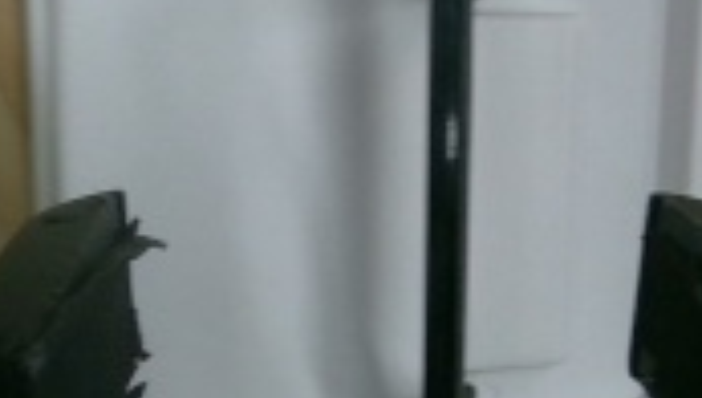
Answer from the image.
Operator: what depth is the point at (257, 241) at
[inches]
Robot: I'd estimate 7.1 inches.
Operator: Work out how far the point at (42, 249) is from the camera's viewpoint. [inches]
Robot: Maybe 3.4 inches.
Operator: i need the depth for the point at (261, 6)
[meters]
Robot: Its depth is about 0.174 meters.
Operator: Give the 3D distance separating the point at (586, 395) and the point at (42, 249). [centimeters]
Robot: roughly 15.9 centimeters
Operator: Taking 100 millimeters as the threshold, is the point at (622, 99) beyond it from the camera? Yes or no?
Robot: Yes.
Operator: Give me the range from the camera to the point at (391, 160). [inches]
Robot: About 7.3 inches from the camera.
